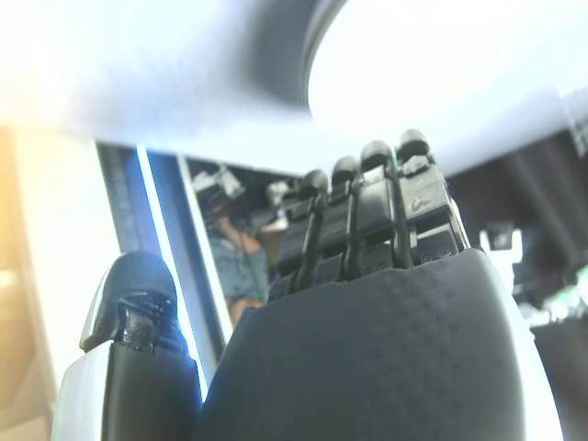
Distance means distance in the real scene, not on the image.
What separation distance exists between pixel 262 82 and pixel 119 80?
0.092 m

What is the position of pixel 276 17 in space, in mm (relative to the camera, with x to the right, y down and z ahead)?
(-22, -126, 176)

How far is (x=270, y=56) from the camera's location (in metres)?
0.203

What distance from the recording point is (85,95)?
0.597 feet

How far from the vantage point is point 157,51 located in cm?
17.0

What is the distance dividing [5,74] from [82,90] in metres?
0.035

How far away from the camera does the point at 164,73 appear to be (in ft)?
0.615

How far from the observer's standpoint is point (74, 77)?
16.7cm

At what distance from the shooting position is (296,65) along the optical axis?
220 mm

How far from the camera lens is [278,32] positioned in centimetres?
18.6

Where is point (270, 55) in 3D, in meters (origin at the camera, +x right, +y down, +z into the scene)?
(-0.029, -0.120, 0.202)

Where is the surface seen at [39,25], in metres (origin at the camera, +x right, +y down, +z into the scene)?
(-0.127, -0.097, 0.134)

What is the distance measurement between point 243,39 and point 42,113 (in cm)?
13.2

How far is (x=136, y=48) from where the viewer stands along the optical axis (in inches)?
6.44

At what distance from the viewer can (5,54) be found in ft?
0.462
